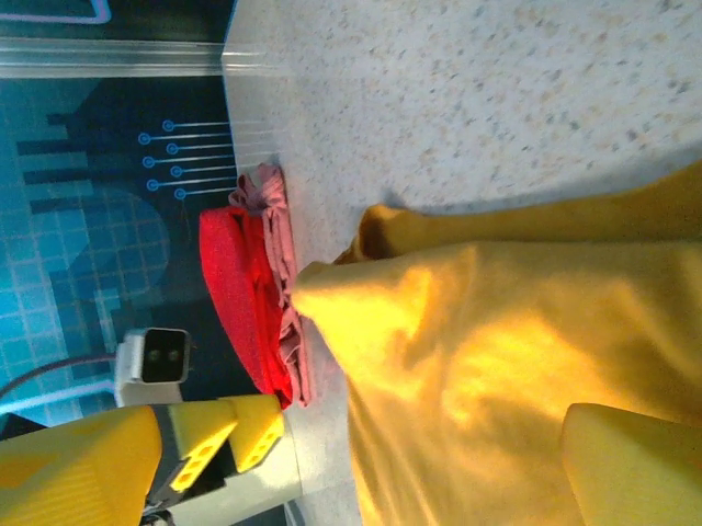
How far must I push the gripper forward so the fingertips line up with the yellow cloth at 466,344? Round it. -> Something like 4 cm.
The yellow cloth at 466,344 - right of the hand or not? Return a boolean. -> True
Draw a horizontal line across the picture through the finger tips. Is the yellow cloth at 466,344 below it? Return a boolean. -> False.
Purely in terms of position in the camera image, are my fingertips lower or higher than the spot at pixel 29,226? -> In the camera image, the fingertips appear lower than the spot at pixel 29,226.
